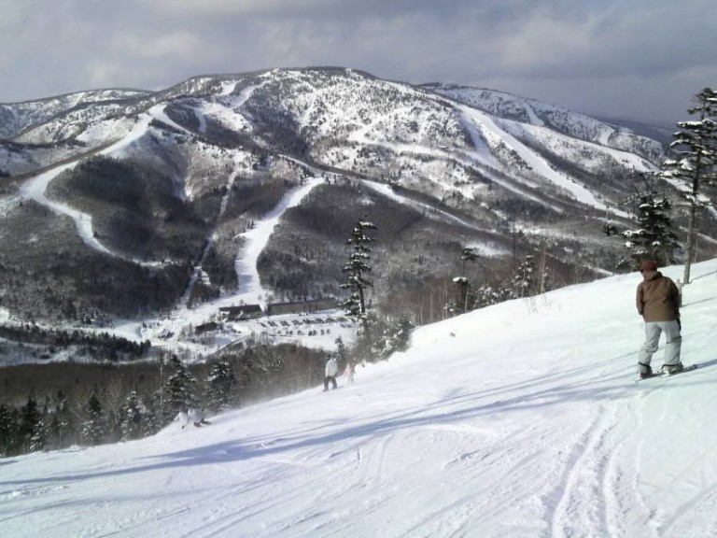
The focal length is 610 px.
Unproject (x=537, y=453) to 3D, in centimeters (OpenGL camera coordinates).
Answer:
(194, -200, -654)

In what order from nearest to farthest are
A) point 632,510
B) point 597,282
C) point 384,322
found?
1. point 632,510
2. point 597,282
3. point 384,322

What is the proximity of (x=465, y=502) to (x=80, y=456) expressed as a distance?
640cm

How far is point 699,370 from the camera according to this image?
9454 millimetres

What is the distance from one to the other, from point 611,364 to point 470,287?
43.0 metres

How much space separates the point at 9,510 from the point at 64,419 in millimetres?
68597

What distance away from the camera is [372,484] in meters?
6.22

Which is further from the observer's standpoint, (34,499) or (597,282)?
(597,282)

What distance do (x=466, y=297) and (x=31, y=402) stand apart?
131ft

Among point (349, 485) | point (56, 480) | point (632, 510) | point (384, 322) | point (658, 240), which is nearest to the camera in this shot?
point (632, 510)

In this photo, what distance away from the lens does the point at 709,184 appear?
24.6 m

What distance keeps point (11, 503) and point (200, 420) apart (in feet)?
23.3

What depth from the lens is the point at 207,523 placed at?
5.49 meters

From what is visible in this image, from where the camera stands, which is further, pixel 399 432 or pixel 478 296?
pixel 478 296

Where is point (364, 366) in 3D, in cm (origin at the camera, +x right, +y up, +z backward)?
(28, -429, -2683)

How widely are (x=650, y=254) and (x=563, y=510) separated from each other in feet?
117

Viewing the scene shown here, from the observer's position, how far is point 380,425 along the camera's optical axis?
9.11 metres

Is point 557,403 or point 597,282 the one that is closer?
point 557,403

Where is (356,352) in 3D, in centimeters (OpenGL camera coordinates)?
(-13, -546, -3993)

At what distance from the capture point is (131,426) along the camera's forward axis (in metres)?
53.4

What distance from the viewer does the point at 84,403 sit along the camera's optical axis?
7074 cm

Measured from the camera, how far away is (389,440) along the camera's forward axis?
26.2ft

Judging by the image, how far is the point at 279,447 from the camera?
8477 mm
